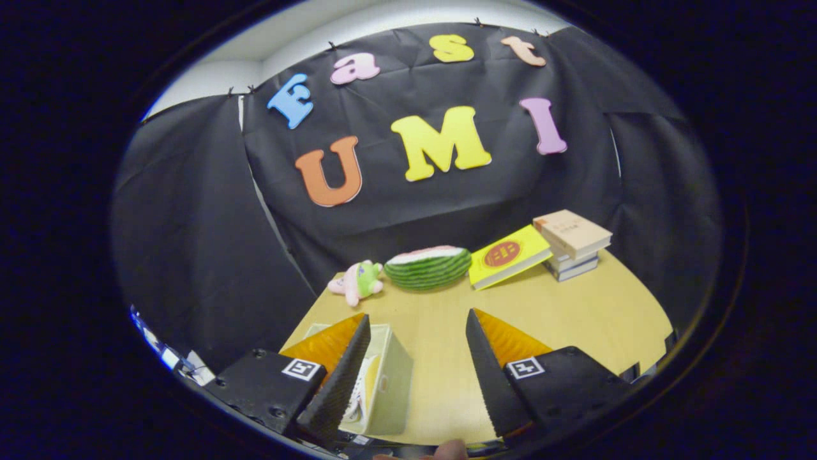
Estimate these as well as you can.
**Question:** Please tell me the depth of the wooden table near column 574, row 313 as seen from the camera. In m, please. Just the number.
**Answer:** 0.37

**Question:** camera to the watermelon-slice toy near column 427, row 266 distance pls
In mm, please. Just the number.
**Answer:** 614

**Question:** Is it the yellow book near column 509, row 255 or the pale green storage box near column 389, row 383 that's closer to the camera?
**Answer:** pale green storage box

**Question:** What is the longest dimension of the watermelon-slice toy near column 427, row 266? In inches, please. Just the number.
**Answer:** 11

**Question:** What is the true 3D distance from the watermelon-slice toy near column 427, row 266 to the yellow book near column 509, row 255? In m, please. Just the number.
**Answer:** 0.26

